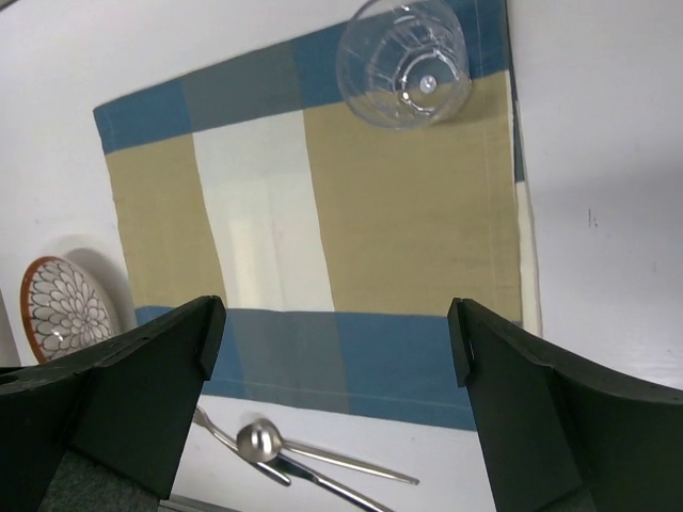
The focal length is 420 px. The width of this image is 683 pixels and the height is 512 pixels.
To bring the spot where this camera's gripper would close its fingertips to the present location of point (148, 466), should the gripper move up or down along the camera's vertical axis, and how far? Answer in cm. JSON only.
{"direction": "down", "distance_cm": 3.3}

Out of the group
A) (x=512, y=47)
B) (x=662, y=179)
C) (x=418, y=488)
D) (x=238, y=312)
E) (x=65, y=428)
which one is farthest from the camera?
(x=238, y=312)

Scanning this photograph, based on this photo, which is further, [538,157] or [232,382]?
[232,382]

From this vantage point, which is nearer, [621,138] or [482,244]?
[621,138]

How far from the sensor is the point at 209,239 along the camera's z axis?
18.40 inches

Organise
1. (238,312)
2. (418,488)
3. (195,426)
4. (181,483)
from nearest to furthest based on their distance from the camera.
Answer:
1. (418,488)
2. (238,312)
3. (195,426)
4. (181,483)

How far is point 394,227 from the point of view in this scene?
0.37m

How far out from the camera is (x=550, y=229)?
0.32 m

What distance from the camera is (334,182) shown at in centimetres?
38.9

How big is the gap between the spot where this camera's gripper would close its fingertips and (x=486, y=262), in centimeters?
22.8

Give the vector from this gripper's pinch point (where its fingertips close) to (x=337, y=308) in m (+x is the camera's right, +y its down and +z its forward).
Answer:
(-0.007, 0.036, 0.265)

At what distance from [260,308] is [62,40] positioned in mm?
410

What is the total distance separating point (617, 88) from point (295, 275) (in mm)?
311

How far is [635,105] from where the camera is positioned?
28.3cm

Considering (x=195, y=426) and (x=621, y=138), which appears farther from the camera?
(x=195, y=426)

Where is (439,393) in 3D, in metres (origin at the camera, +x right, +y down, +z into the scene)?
(0.081, 0.129, 0.385)

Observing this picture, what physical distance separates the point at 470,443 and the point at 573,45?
33.7cm

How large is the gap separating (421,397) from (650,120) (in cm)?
28.8

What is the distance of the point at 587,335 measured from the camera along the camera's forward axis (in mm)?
322

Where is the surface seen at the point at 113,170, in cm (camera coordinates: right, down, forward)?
(-29.2, -10.2, 51.1)

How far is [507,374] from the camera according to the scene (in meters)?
0.10

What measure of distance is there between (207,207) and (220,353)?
0.569 feet

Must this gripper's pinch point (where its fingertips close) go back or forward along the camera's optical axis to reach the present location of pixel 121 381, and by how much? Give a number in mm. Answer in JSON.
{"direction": "back", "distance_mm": 60}

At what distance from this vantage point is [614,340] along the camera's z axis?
315mm

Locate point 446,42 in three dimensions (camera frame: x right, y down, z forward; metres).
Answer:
(0.072, -0.159, 0.314)

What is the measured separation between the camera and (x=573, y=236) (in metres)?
0.31

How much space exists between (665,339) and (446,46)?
27.0 cm
